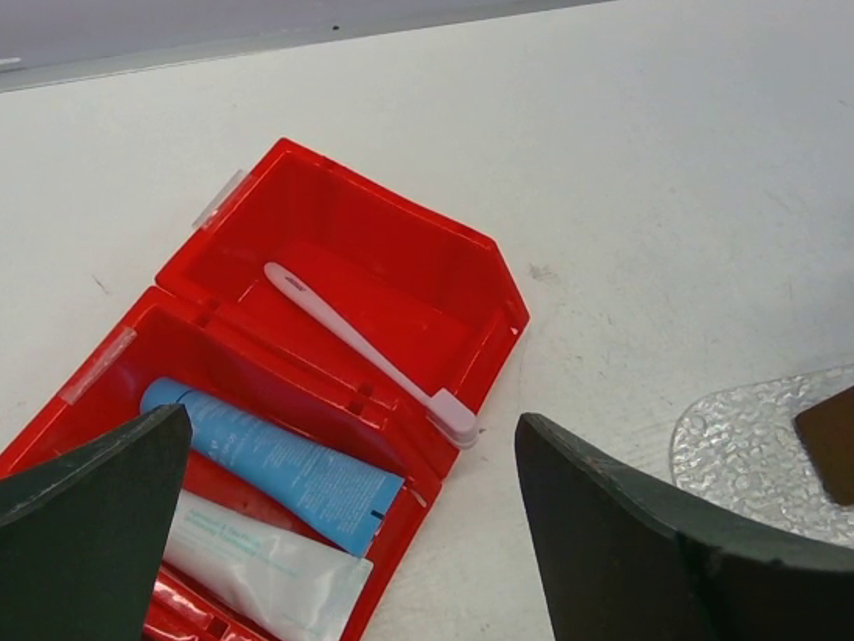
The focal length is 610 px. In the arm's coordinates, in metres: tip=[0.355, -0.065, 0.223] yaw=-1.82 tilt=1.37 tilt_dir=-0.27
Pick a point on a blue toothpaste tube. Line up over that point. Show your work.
Blue toothpaste tube: at (336, 493)
Going straight down, the gripper lands at: (333, 545)
Offset right in the picture ≈ 0.000 m
Offset up in the picture ≈ 0.025 m
Picture right, in the arm's axes = (cos(yaw), sin(yaw)) = (cos(-1.82), sin(-1.82)) = (-0.247, -0.969)
Picture up, in the arm's axes = (-sin(yaw), cos(yaw)) = (0.969, -0.247)
Move = offset right × picture right + offset up × picture up = 0.000 × (-0.247, -0.969) + 0.025 × (0.969, -0.247) = (0.024, -0.006) m
Target = tip + move = (0.355, -0.065) + (0.024, -0.006) = (0.379, -0.071) m
Length of the move = √(0.024² + (-0.006)²) = 0.025 m
Already lined up (within 0.02 m)? 0.025 ≥ 0.02, so no
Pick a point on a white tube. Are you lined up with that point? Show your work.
White tube: at (299, 587)
Going straight down, the gripper lands at: (333, 545)
Offset right in the picture ≈ -0.016 m
Offset up in the picture ≈ -0.019 m
Picture right, in the arm's axes = (cos(yaw), sin(yaw)) = (cos(-1.82), sin(-1.82)) = (-0.247, -0.969)
Picture up, in the arm's axes = (-sin(yaw), cos(yaw)) = (0.969, -0.247)
Move = offset right × picture right + offset up × picture up = -0.016 × (-0.247, -0.969) + (-0.019) × (0.969, -0.247) = (-0.014, 0.020) m
Target = tip + move = (0.355, -0.065) + (-0.014, 0.020) = (0.341, -0.045) m
Length of the move = √((-0.014)² + 0.020²) = 0.024 m
Lined up (within 0.02 m)? 0.024 ≥ 0.02, so no
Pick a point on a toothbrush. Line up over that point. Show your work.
Toothbrush: at (451, 416)
Going straight down, the gripper lands at: (333, 545)
Offset right in the picture ≈ 0.054 m
Offset up in the picture ≈ 0.057 m
Picture right, in the arm's axes = (cos(yaw), sin(yaw)) = (cos(-1.82), sin(-1.82)) = (-0.247, -0.969)
Picture up, in the arm's axes = (-sin(yaw), cos(yaw)) = (0.969, -0.247)
Move = offset right × picture right + offset up × picture up = 0.054 × (-0.247, -0.969) + 0.057 × (0.969, -0.247) = (0.042, -0.066) m
Target = tip + move = (0.355, -0.065) + (0.042, -0.066) = (0.397, -0.131) m
Length of the move = √(0.042² + (-0.066)²) = 0.078 m
Already lined up (within 0.02 m)? 0.078 ≥ 0.02, so no
